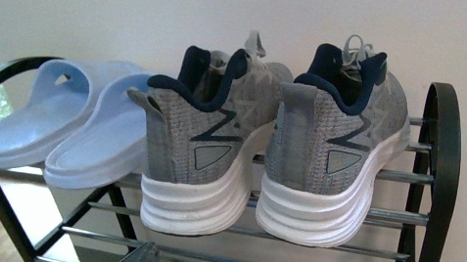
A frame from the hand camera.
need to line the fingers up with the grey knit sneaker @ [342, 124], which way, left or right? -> Right.
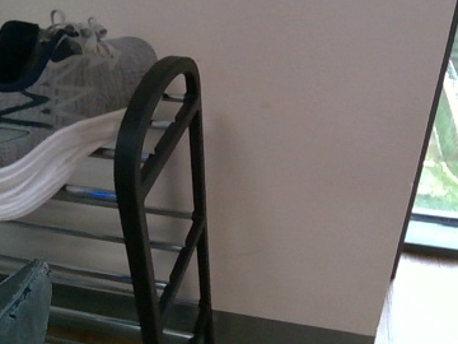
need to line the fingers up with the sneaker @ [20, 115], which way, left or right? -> Left.
